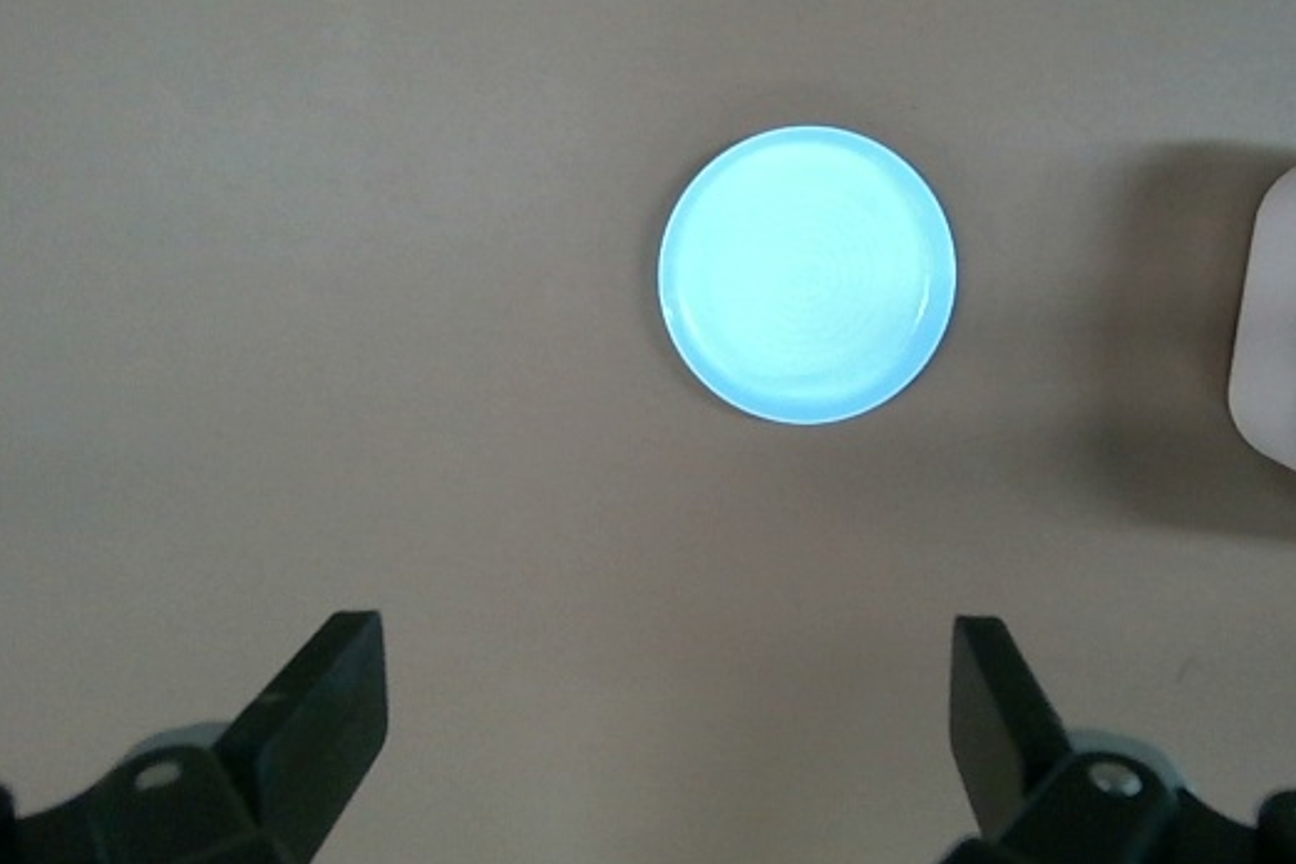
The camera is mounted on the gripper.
For the blue plate, is its width over 400 mm?
1: No
2: Yes
Answer:
1
